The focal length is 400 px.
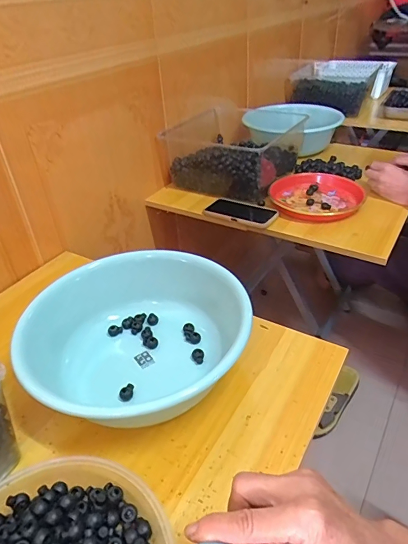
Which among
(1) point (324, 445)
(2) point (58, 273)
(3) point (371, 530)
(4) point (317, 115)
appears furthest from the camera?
(4) point (317, 115)

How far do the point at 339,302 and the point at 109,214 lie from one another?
82.5 centimetres

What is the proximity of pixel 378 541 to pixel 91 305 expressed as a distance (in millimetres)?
456

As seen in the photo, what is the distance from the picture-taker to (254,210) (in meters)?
0.93

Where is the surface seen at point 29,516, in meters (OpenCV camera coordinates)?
(-0.170, 0.238, 0.388)

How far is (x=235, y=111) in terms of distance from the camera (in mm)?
1085

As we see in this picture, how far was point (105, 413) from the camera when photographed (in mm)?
408

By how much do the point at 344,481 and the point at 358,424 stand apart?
153 mm

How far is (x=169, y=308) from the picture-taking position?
63.9 centimetres

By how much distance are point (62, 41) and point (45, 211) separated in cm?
30.4

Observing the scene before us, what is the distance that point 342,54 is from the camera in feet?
5.54

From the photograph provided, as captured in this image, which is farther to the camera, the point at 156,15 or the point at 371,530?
the point at 156,15

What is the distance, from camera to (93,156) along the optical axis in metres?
0.84

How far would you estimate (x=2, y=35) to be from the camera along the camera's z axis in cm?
61.0

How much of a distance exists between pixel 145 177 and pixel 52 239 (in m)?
0.29

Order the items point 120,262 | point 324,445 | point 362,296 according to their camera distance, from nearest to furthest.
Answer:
point 120,262
point 324,445
point 362,296

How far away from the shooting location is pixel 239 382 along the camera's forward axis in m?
0.54

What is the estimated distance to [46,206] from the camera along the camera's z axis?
78.2 centimetres

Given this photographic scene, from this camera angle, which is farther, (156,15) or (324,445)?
(324,445)

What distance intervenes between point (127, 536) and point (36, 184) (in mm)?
606

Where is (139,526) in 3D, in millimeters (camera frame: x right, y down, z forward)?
(-62, 248, 387)

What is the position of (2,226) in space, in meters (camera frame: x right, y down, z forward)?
(-0.359, -0.081, 0.708)

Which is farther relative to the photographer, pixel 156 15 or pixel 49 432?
pixel 156 15
